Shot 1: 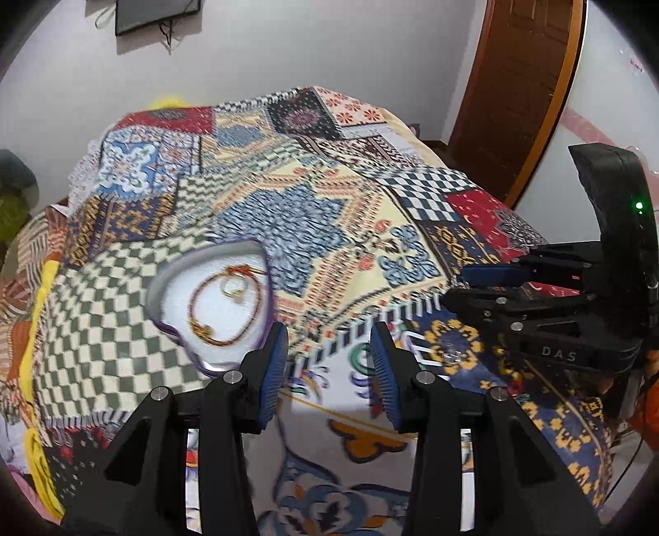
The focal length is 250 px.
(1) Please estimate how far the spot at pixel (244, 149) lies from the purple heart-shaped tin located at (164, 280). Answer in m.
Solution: 0.365 m
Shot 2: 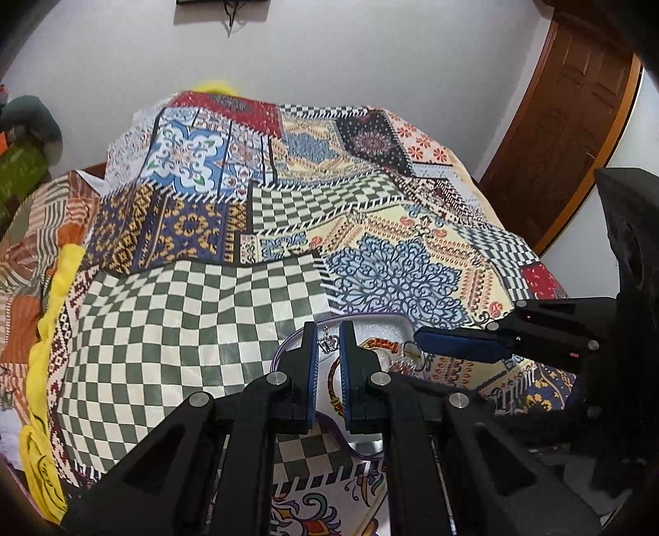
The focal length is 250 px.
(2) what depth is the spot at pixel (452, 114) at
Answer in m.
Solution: 1.359 m
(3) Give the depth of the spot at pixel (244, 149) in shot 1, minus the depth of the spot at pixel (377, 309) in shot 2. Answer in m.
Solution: 0.235 m
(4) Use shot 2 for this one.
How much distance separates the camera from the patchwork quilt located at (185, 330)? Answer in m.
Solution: 0.159 m
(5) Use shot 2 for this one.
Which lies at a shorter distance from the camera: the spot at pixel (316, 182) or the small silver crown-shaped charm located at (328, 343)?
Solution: the small silver crown-shaped charm located at (328, 343)
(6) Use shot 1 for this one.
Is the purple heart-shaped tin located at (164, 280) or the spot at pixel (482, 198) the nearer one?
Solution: the purple heart-shaped tin located at (164, 280)
